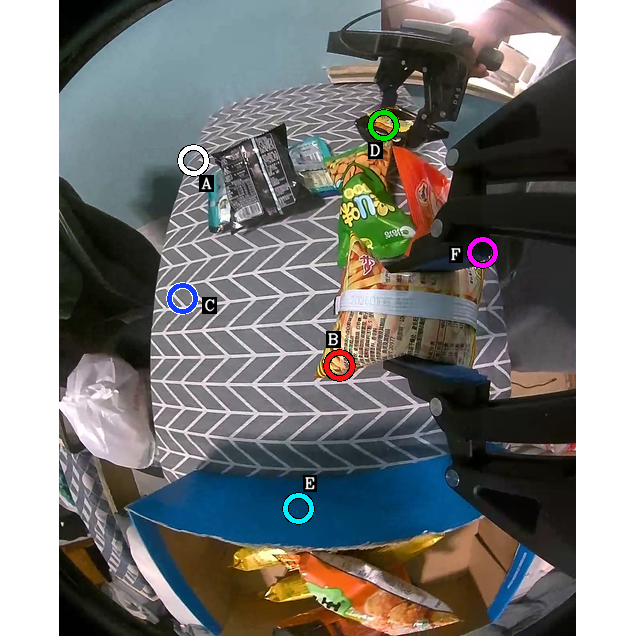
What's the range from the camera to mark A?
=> about 29.4 cm
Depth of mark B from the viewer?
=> about 12.2 cm
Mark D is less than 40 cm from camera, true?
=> yes
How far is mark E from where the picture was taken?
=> about 13.1 cm
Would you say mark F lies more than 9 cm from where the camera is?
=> no
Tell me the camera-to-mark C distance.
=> about 24.4 cm
